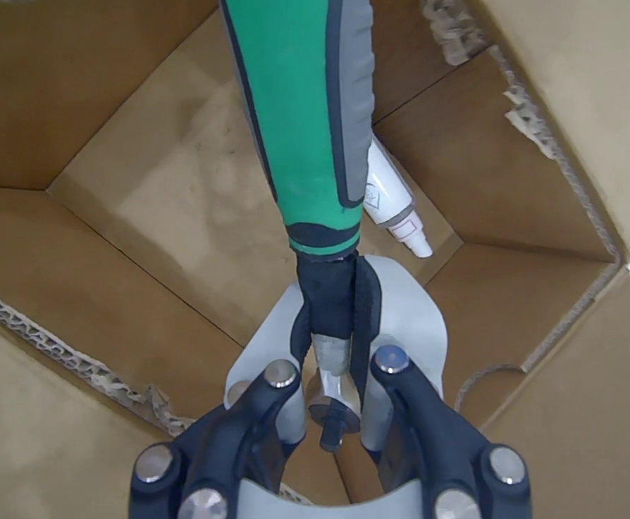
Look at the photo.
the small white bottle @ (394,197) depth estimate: 27.3 centimetres.
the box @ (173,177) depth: 28.0 centimetres.
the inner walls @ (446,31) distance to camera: 15.5 centimetres.
